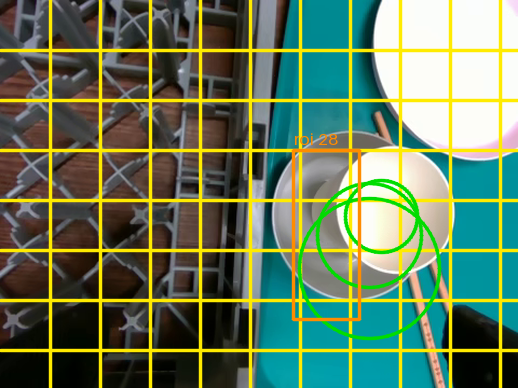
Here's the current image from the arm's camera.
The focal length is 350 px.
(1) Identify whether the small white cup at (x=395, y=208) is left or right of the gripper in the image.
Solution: right
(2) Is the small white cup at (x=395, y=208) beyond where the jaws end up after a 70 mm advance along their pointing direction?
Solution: yes
